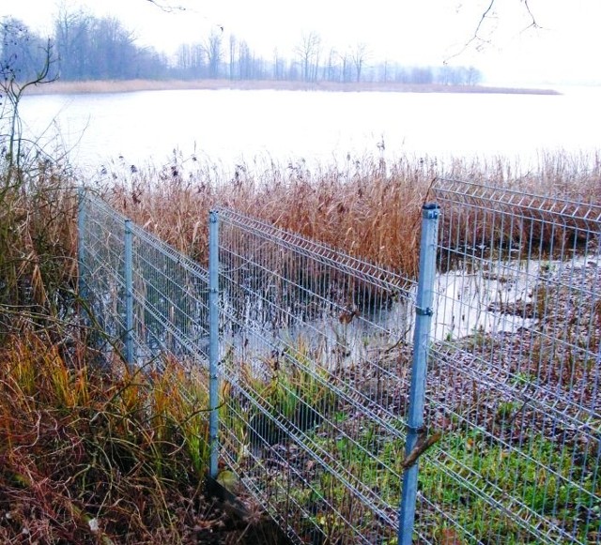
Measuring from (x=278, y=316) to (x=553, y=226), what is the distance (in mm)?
1463

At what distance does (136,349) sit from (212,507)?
56.4 inches

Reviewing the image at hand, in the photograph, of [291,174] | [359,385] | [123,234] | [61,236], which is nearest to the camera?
[359,385]

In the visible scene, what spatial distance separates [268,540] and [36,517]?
1.05m

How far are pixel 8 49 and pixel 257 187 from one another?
4284 mm

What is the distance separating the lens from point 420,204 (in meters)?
8.55

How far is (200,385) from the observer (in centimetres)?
391

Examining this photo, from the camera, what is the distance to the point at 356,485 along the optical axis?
9.40 ft

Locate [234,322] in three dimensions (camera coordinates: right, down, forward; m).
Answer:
(-0.33, 0.24, 3.55)

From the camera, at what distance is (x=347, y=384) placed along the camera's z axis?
284 cm

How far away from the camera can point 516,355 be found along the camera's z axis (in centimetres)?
484

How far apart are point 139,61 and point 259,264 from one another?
32.1 meters

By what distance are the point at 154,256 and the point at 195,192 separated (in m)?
4.84

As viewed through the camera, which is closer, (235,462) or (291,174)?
(235,462)

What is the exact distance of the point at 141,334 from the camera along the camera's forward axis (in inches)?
183

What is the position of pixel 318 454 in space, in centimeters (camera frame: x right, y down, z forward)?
(9, 85, 337)

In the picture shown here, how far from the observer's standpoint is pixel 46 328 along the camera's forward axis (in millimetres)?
4336

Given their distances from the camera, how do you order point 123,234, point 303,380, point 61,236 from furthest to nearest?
1. point 61,236
2. point 123,234
3. point 303,380

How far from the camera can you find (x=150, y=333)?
4.50 m

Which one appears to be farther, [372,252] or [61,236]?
[372,252]

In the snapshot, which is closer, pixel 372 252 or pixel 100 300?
pixel 100 300

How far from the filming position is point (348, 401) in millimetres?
2736

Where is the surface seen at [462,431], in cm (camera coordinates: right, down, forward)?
(92, 90, 408)
